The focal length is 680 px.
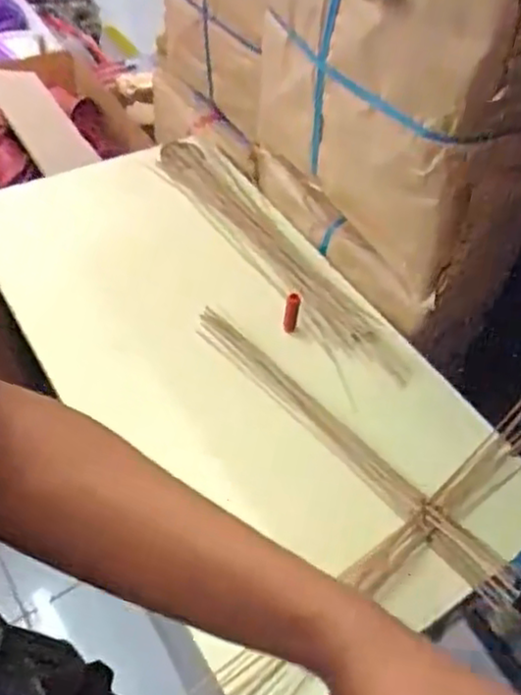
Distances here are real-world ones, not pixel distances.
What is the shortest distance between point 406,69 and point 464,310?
0.978 ft

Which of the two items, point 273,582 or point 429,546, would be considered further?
point 429,546

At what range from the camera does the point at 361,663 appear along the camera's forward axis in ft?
0.993

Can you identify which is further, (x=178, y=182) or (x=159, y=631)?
(x=159, y=631)

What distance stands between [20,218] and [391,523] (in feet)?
2.147

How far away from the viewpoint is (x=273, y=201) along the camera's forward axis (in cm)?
102.3

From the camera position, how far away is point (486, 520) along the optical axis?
71.0cm

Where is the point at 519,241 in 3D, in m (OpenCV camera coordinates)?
(0.287, -0.117, 0.735)

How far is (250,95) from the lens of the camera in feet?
3.395

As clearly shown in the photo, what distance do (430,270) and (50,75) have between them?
1179 millimetres

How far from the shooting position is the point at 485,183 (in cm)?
67.8

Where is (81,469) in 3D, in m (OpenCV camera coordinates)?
(-0.091, 0.062, 0.355)

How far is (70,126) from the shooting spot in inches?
54.17

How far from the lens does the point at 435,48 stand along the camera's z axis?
2.101 ft

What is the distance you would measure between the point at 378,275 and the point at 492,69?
31.5cm

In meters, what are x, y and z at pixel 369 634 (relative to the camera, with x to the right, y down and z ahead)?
(0.048, 0.127, 0.306)

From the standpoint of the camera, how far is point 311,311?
2.867 ft

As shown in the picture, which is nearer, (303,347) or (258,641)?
(258,641)

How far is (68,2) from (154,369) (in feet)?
6.963

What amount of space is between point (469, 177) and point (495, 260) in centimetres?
11.9

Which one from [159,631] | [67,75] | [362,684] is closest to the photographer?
[362,684]

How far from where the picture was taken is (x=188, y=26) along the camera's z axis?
1168 mm

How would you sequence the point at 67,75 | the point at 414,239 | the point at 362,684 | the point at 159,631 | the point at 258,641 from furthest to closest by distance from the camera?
the point at 67,75
the point at 159,631
the point at 414,239
the point at 258,641
the point at 362,684
